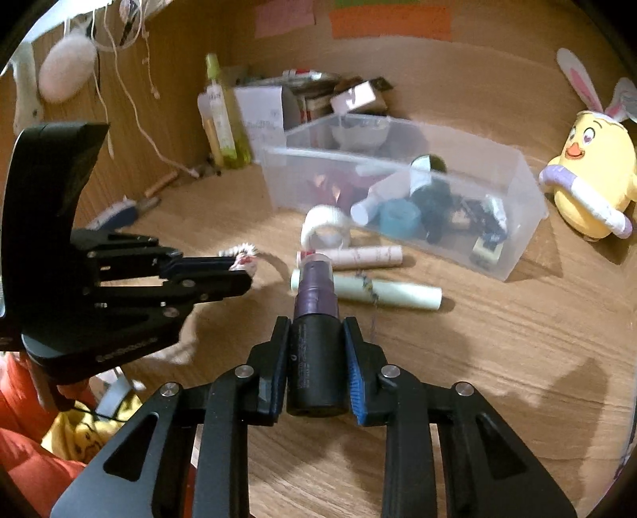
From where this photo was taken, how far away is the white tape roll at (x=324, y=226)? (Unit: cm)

It's 18.3 cm away.

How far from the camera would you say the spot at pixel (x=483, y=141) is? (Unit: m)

The camera is 0.213 m from the spot at pixel (x=483, y=141).

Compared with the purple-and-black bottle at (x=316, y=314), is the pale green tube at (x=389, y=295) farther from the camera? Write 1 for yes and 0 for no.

1

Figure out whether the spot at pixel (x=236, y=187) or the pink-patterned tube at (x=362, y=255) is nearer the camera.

It's the pink-patterned tube at (x=362, y=255).

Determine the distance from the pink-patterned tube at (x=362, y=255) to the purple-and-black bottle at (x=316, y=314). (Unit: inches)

Roughly 3.5 in.

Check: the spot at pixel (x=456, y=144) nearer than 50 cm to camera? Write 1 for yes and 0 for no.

1

